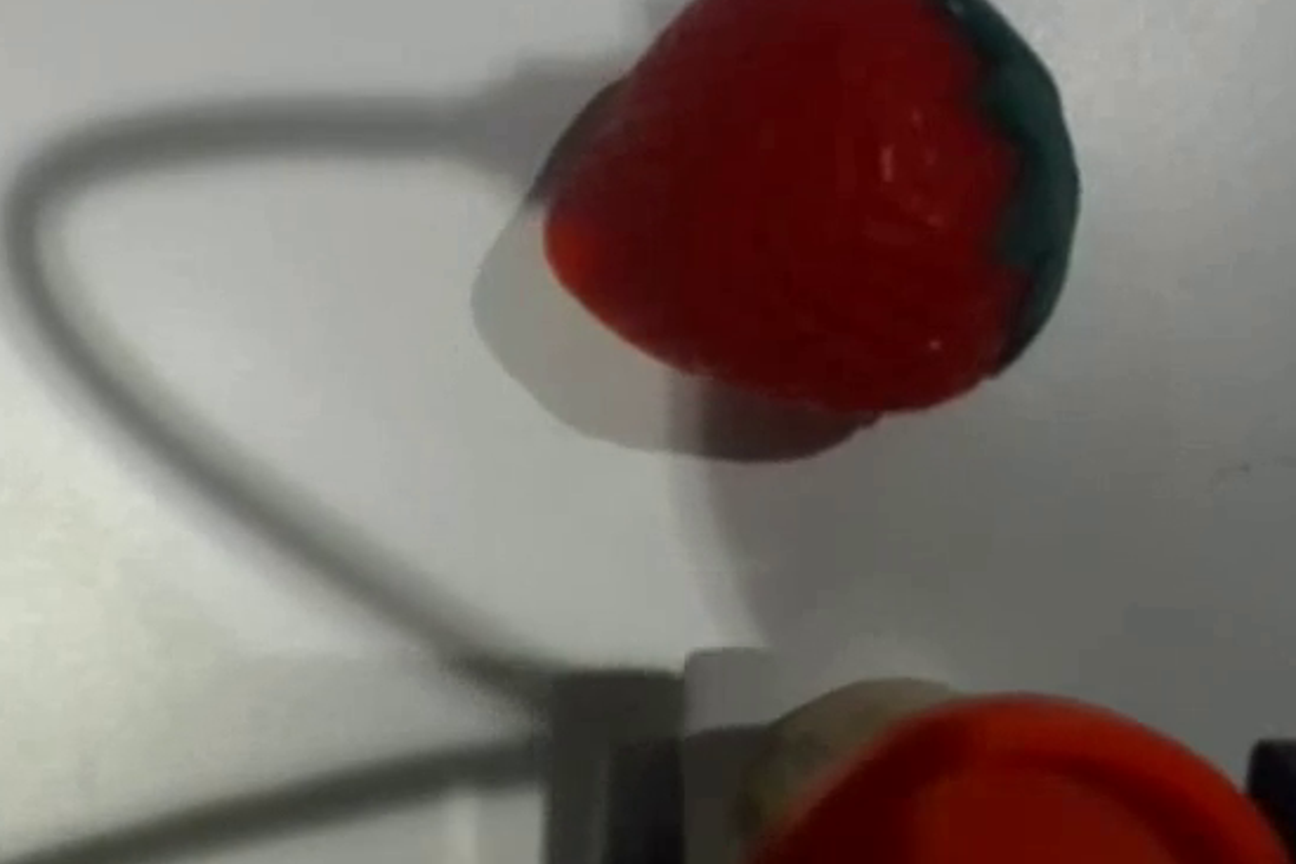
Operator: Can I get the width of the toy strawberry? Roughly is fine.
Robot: 2 inches
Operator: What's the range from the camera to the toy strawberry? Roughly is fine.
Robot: 6 inches
